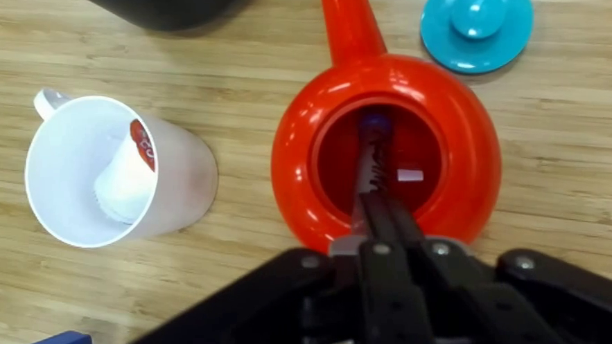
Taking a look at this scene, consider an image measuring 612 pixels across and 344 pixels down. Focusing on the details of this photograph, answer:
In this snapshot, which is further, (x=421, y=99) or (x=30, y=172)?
(x=30, y=172)

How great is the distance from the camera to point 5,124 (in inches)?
13.77

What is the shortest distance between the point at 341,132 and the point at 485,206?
68 mm

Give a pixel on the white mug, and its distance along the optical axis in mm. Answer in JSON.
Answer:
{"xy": [182, 174], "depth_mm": 259}

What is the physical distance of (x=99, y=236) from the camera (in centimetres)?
24.8

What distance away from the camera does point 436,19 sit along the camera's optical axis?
277 millimetres

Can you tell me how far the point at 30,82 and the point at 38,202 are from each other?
14.0 centimetres

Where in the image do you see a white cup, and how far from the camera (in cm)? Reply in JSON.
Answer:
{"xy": [125, 183], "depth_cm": 26.8}

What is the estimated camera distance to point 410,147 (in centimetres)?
22.5

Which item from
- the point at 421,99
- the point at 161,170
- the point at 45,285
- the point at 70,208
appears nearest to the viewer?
the point at 421,99

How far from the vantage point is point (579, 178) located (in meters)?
0.267

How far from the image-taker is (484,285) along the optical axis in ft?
0.348

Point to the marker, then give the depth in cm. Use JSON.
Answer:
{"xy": [371, 156], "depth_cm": 21.5}

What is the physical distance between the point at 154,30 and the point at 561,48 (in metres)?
0.231

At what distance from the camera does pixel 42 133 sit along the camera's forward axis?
24.5 centimetres

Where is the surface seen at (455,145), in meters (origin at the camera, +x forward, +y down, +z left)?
(0.205, -0.011, -0.059)

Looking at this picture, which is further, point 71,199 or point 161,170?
point 71,199

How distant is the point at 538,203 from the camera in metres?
0.270

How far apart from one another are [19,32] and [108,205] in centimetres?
16.9

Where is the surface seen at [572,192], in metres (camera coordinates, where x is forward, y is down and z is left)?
(0.267, 0.011, -0.137)
